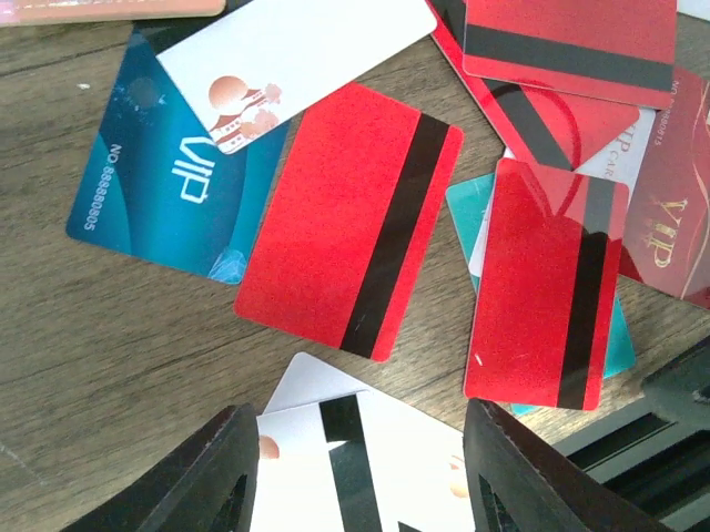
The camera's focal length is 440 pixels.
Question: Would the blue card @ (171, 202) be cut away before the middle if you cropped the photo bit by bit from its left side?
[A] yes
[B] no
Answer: [A]

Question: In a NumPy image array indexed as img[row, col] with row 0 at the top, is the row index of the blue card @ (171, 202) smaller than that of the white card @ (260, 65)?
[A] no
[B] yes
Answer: [A]

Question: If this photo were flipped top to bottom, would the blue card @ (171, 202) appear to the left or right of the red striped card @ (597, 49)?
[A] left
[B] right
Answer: [A]

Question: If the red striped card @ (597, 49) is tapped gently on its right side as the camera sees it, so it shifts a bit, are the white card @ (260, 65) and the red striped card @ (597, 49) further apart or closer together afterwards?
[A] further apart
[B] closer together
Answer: [B]

